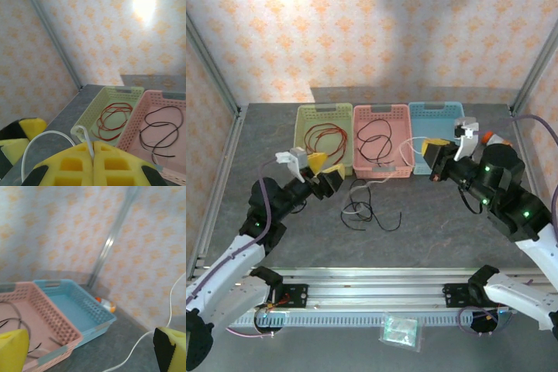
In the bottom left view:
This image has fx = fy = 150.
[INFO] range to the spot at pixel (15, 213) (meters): 0.497
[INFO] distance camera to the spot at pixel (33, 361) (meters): 0.291
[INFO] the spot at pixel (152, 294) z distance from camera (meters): 0.782
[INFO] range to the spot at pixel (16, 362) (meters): 0.079
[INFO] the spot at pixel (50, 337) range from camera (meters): 0.465
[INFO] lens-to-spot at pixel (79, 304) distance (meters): 0.688
